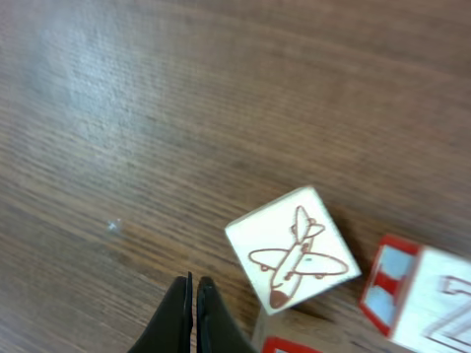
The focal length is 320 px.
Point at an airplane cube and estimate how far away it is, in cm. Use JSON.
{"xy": [291, 248], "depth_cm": 9.5}
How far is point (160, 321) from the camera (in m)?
0.065
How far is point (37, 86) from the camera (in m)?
0.149
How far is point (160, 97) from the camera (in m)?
0.137
